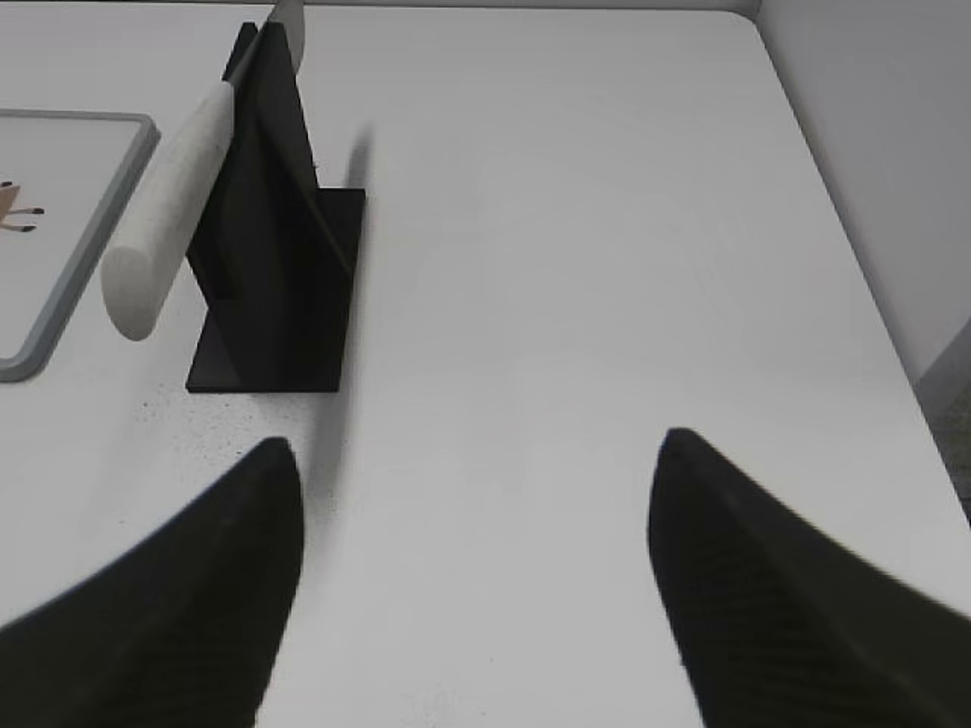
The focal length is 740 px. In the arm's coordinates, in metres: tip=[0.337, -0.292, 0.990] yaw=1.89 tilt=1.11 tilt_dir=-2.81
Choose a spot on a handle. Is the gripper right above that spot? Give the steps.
Handle: at (170, 197)
Going straight down, the gripper lands: below the picture
Offset right in the picture ≈ -0.109 m
Offset up in the picture ≈ 0.151 m
Picture right, in the arm's axes = (cos(yaw), sin(yaw)) = (cos(1.89), sin(1.89)) = (-0.314, 0.949)
Picture up, in the arm's axes = (-sin(yaw), cos(yaw)) = (-0.949, -0.314)
Move = offset right × picture right + offset up × picture up = -0.109 × (-0.314, 0.949) + 0.151 × (-0.949, -0.314) = (-0.109, -0.151) m
Goal = tip + move = (0.337, -0.292) + (-0.109, -0.151) = (0.228, -0.443) m
Distance to move = √((-0.109)² + (-0.151)²) = 0.186 m
Lined up (within 0.02 m)? 0.186 ≥ 0.02, so no
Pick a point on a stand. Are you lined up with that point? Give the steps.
Stand: at (281, 290)
Going straight down, the gripper lands: below the picture
Offset right in the picture ≈ -0.103 m
Offset up in the picture ≈ 0.207 m
Picture right, in the arm's axes = (cos(yaw), sin(yaw)) = (cos(1.89), sin(1.89)) = (-0.314, 0.949)
Picture up, in the arm's axes = (-sin(yaw), cos(yaw)) = (-0.949, -0.314)
Move = offset right × picture right + offset up × picture up = -0.103 × (-0.314, 0.949) + 0.207 × (-0.949, -0.314) = (-0.164, -0.163) m
Goal = tip + move = (0.337, -0.292) + (-0.164, -0.163) = (0.173, -0.455) m
Distance to move = √((-0.164)² + (-0.163)²) = 0.231 m
Lined up (within 0.02 m)? 0.231 ≥ 0.02, so no
